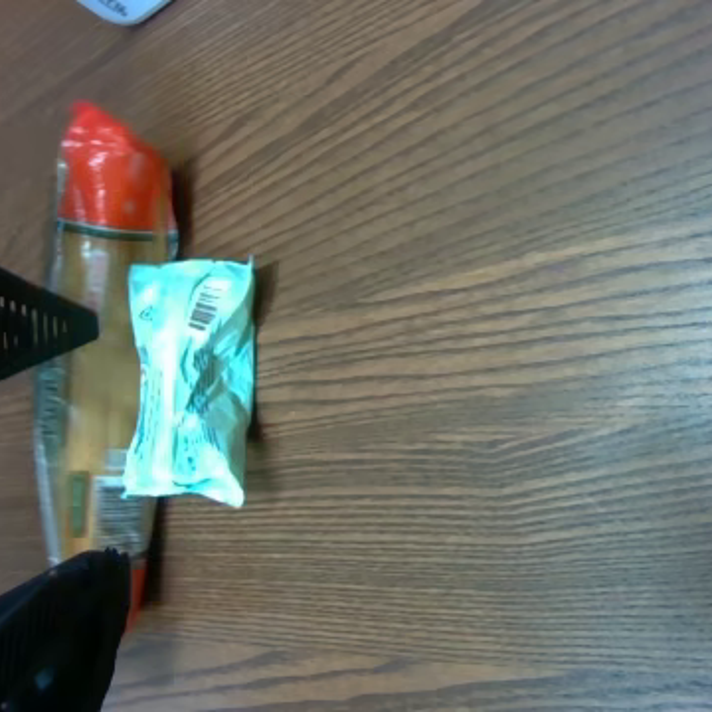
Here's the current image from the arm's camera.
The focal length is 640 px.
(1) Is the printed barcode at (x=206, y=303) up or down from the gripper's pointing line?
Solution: down
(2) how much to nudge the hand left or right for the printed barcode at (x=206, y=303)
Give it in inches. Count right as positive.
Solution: -4.4
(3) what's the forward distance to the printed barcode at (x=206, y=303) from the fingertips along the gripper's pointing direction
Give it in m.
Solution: 0.223
